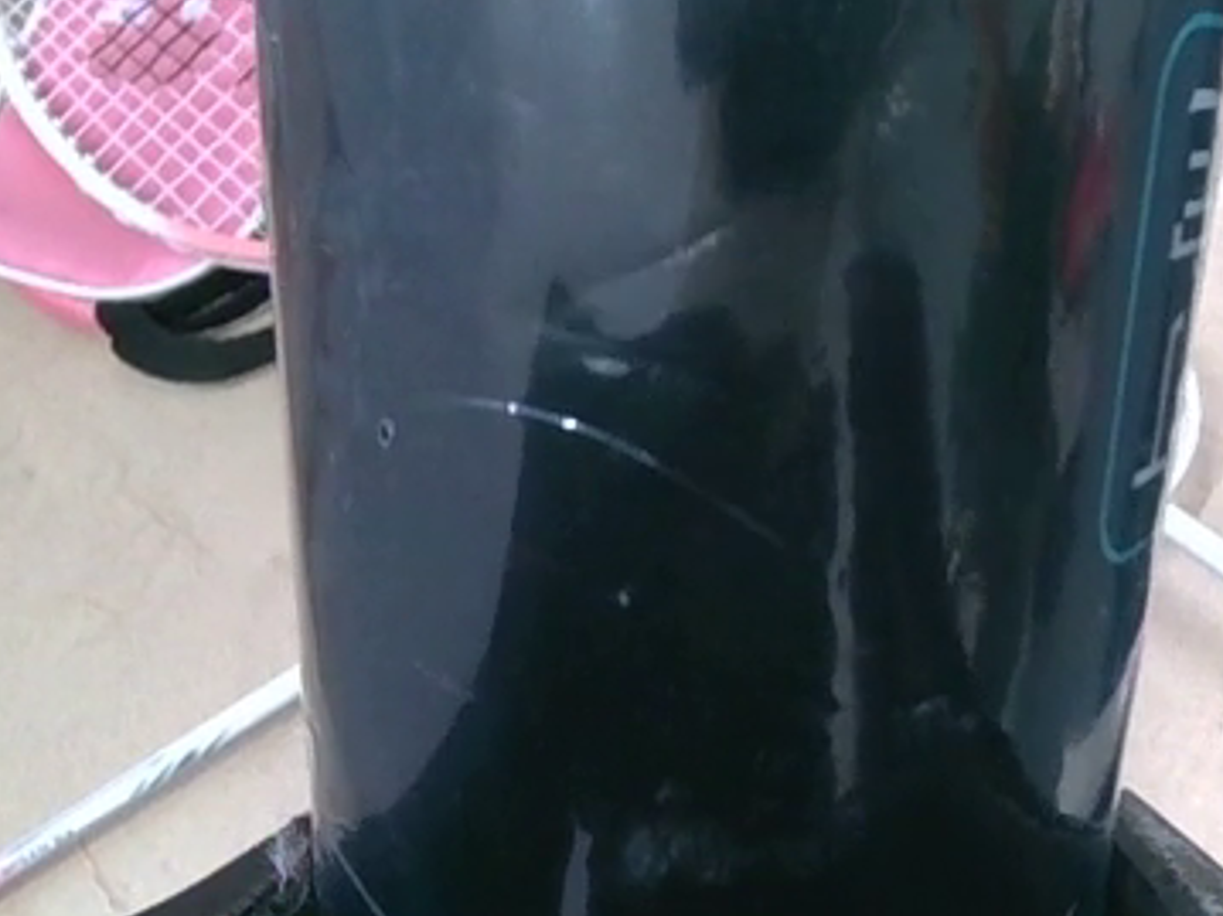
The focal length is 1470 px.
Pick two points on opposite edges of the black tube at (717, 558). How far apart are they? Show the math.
Real span ≈ 5.6 cm
Edges: (304, 558), (1146, 558)
Span in the image = 1146 - 304 = 842 px
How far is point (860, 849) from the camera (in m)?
0.094
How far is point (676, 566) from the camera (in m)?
0.085
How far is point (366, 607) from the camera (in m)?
0.093
